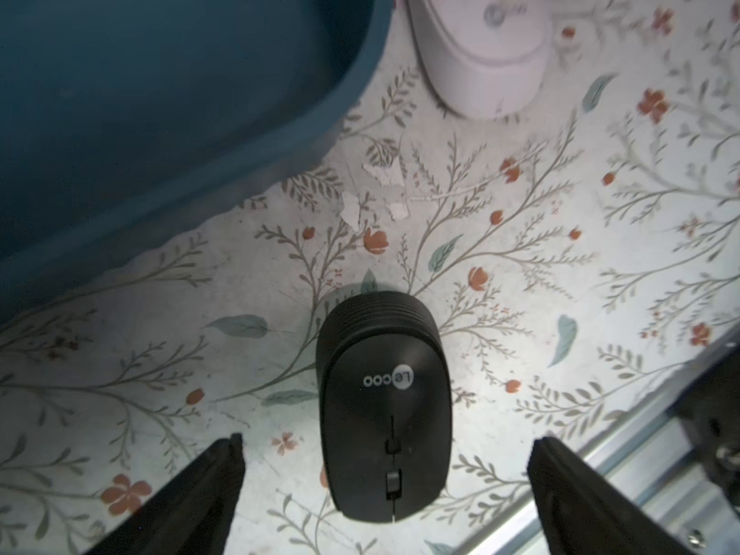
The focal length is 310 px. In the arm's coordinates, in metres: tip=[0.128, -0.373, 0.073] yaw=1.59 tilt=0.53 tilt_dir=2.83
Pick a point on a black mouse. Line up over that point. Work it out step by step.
Black mouse: pixel (385, 408)
Where the gripper would land: (368, 414)
Offset right in the picture ≈ 0.006 m
Offset up in the picture ≈ 0.002 m
Picture right, in the arm's axes = (cos(yaw), sin(yaw)) = (cos(1.59), sin(1.59)) = (-0.019, 1.000)
Picture up, in the arm's axes = (-sin(yaw), cos(yaw)) = (-1.000, -0.019)
Move = offset right * picture right + offset up * picture up = 0.006 * (-0.019, 1.000) + 0.002 * (-1.000, -0.019) = (-0.002, 0.006) m
New position = tip + move = (0.128, -0.373) + (-0.002, 0.006) = (0.126, -0.367) m
Distance to move = sqrt((-0.002)^2 + 0.006^2) = 0.006 m
Lined up before the move (within 0.02 m)? 0.006 < 0.02, so yes
